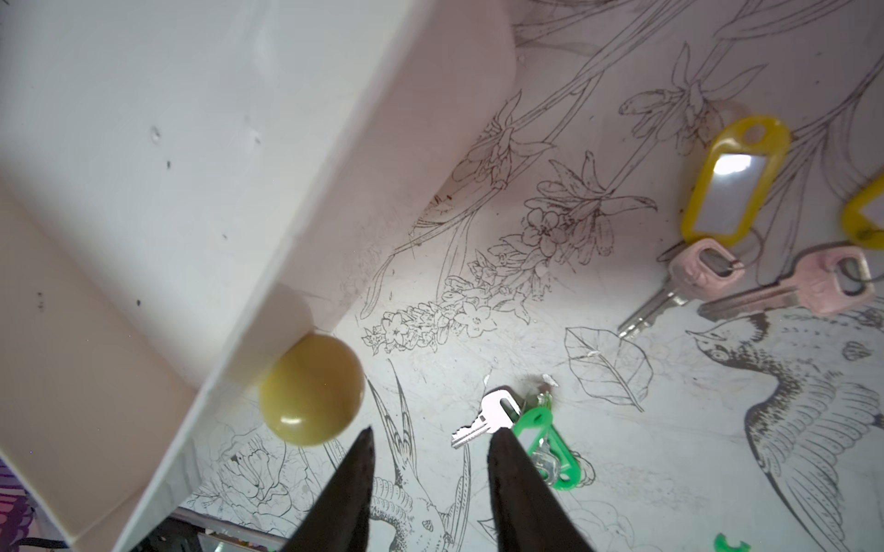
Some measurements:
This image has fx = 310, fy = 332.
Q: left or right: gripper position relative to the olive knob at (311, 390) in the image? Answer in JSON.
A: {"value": "right"}
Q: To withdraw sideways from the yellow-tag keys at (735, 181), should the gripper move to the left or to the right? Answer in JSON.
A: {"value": "left"}
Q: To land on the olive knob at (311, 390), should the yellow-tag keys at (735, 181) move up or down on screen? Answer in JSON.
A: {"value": "down"}
